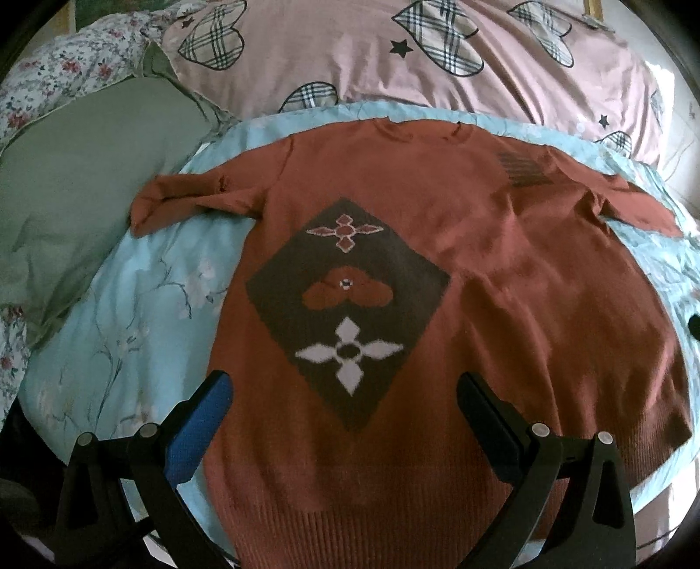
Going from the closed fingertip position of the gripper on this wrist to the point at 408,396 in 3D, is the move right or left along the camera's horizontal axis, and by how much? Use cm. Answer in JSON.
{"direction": "right", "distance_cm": 4.1}

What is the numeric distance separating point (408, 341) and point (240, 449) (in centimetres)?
13.5

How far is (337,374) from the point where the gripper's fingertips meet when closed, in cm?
4.5

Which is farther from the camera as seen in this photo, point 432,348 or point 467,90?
point 467,90

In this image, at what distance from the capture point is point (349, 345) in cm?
18.5

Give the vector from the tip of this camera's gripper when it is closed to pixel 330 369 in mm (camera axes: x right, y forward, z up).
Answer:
(-8, 44, -15)

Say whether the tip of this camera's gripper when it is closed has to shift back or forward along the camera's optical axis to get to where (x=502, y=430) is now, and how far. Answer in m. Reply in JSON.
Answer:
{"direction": "back", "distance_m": 0.065}

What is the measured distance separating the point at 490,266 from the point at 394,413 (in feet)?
0.549

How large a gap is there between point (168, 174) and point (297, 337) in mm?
392

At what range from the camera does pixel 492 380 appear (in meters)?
0.157

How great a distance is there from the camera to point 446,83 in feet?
1.349

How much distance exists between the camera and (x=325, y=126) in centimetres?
41.0

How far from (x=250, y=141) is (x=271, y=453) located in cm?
49.7

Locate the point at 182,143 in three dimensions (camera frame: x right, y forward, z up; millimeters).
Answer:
(-323, 406, 299)

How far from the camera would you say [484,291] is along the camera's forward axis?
20.7cm

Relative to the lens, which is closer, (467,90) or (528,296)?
(528,296)

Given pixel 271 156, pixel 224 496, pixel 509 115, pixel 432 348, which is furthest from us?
pixel 509 115

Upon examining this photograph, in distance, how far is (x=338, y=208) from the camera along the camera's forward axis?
11.49 inches

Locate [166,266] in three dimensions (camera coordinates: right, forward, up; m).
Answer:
(-0.207, 0.266, 0.032)

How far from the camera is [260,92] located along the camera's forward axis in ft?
1.526

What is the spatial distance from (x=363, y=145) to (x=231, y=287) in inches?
11.73

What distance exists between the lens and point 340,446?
5.55 inches

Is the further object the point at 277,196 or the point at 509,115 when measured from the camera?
the point at 509,115

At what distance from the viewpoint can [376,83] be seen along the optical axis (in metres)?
0.440

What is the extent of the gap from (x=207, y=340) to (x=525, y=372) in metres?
0.245

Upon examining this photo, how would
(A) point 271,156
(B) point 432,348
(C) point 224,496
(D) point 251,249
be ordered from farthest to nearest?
(A) point 271,156
(D) point 251,249
(B) point 432,348
(C) point 224,496

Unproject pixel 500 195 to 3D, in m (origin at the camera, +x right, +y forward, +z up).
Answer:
(0.216, 0.311, 0.136)
